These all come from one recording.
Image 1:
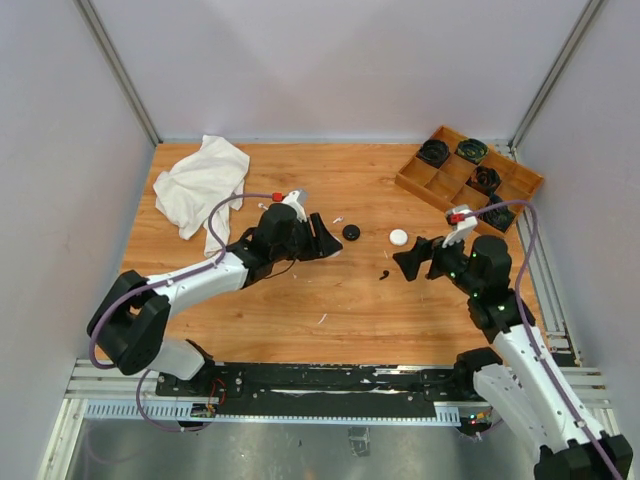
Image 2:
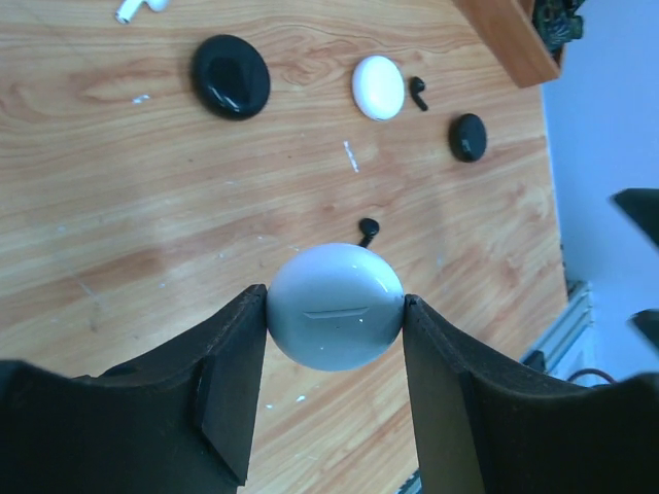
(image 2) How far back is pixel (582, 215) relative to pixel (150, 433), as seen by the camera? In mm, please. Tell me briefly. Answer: About 585 mm.
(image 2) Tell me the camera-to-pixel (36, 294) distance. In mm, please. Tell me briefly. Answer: Looks like 189 mm.
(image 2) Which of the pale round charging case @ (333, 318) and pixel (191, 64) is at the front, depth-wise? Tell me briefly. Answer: The pale round charging case @ (333, 318) is closest.
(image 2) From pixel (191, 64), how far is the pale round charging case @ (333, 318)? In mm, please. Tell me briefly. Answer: Around 188 mm, point to point.
